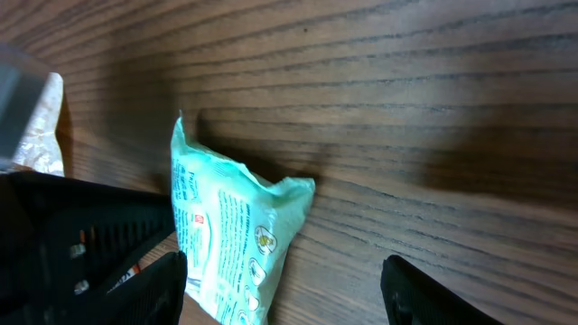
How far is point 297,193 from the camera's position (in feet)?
0.42

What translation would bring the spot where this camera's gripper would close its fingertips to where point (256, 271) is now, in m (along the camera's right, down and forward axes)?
(-0.014, 0.017, 0.044)

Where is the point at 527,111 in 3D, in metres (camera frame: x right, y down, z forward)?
(0.077, -0.016, 0.092)

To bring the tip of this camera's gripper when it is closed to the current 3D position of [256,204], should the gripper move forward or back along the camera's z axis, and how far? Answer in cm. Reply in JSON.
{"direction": "forward", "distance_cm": 2.9}

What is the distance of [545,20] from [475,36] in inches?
0.66

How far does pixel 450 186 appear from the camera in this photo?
0.11m

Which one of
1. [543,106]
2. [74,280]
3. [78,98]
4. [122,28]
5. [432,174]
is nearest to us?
[543,106]

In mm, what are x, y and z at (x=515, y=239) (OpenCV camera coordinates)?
(82, 28, 104)

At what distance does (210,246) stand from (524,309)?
0.14 meters

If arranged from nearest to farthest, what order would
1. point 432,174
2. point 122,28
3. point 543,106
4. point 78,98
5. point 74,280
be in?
point 543,106
point 432,174
point 74,280
point 122,28
point 78,98

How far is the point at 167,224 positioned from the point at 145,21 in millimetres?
118

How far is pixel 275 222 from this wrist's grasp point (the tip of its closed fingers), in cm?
3.0

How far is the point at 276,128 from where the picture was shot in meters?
0.14

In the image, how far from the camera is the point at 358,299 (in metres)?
0.15

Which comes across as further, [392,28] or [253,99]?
[253,99]

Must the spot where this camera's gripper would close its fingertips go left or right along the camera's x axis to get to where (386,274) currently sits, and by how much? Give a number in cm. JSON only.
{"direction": "right", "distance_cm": 3.2}

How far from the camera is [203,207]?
0.475ft

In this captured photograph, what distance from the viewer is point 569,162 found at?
0.298ft

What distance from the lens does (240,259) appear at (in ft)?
0.46

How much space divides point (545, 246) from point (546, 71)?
59 mm

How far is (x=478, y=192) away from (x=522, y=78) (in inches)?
1.59

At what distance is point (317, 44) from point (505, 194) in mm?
89

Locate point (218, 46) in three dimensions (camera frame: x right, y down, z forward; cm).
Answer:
(-3.3, -5.6, 14.1)

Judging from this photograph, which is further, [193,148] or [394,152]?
[193,148]

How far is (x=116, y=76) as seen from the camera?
185 mm

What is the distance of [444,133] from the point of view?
10.5 centimetres
